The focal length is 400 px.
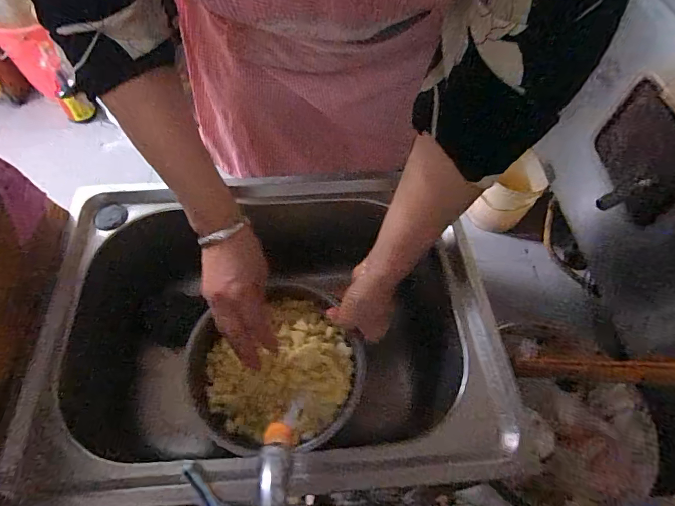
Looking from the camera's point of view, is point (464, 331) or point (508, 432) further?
point (464, 331)

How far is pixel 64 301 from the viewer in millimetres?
415

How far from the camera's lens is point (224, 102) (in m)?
0.56

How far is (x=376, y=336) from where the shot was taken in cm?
50.2

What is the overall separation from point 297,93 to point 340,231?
0.21 m

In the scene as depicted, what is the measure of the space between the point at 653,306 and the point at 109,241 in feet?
2.70

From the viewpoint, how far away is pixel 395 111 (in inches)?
22.19

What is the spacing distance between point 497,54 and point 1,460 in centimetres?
50.3

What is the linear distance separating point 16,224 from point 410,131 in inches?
18.85

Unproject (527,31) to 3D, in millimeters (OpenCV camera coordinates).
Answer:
(117, -138, 252)

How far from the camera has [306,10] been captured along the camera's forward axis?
256mm

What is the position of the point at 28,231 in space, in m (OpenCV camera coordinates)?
(-0.299, -0.021, 0.367)

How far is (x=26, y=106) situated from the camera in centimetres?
147.3

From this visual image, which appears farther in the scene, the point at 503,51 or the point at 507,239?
the point at 507,239

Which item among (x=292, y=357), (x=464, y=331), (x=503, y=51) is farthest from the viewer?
(x=292, y=357)

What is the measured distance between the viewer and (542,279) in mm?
1241

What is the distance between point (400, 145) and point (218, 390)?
16.55 inches

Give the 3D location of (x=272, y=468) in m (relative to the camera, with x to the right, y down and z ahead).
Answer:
(-0.035, 0.115, 0.215)

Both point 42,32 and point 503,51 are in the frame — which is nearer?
point 503,51

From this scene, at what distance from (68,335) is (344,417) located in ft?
1.03

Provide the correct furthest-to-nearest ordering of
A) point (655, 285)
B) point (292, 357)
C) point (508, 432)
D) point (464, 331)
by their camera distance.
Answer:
point (655, 285), point (292, 357), point (464, 331), point (508, 432)

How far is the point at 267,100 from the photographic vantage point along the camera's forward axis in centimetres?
56.0

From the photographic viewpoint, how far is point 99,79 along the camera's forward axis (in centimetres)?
33.8
